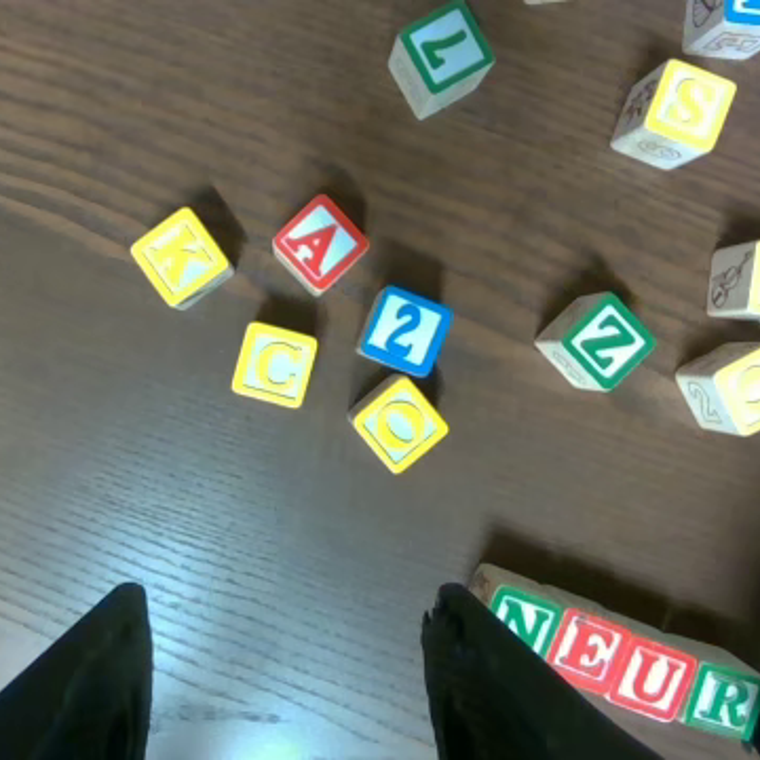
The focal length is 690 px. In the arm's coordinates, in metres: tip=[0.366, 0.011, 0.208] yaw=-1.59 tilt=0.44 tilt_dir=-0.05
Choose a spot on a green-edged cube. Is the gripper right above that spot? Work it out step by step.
Green-edged cube: at (594, 340)
Spot straight below the gripper: (272, 446)
Error right in the picture: about 0.131 m
Error up in the picture: about 0.048 m
Picture right, in the arm's axes = (cos(yaw), sin(yaw)) = (cos(-1.59), sin(-1.59)) = (-0.019, -1.000)
Picture up, in the arm's axes = (-sin(yaw), cos(yaw)) = (1.000, -0.019)
Move = error right * picture right + error up * picture up = 0.131 * (-0.019, -1.000) + 0.048 * (1.000, -0.019) = (0.046, -0.132) m
Goal = tip + move = (0.366, 0.011) + (0.046, -0.132) = (0.412, -0.121) m
Distance to move = sqrt(0.046^2 + (-0.132)^2) = 0.140 m
Lined up (within 0.02 m)? 0.140 >= 0.02, so no
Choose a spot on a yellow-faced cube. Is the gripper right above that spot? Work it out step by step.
Yellow-faced cube: at (400, 425)
Spot straight below the gripper: (272, 446)
Error right in the picture: about 0.052 m
Error up in the picture: about 0.012 m
Picture right, in the arm's axes = (cos(yaw), sin(yaw)) = (cos(-1.59), sin(-1.59)) = (-0.019, -1.000)
Picture up, in the arm's axes = (-sin(yaw), cos(yaw)) = (1.000, -0.019)
Move = error right * picture right + error up * picture up = 0.052 * (-0.019, -1.000) + 0.012 * (1.000, -0.019) = (0.011, -0.052) m
Goal = tip + move = (0.366, 0.011) + (0.011, -0.052) = (0.377, -0.041) m
Distance to move = sqrt(0.011^2 + (-0.052)^2) = 0.053 m
Lined up (within 0.02 m)? 0.053 >= 0.02, so no
